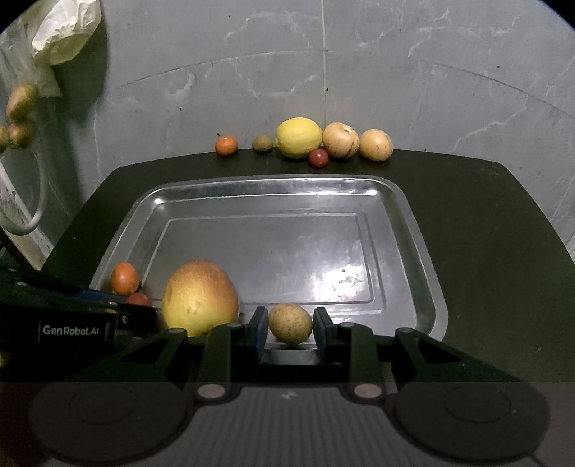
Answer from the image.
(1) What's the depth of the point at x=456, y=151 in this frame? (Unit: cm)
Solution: 33.9 centimeters.
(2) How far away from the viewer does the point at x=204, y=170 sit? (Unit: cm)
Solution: 34.0 centimeters.
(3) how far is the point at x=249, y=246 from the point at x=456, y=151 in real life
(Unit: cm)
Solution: 34.4 centimeters.
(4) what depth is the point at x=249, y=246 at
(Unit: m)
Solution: 0.242 meters.
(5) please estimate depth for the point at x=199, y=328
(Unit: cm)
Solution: 14.8 centimeters.
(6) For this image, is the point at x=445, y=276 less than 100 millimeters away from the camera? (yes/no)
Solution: No.
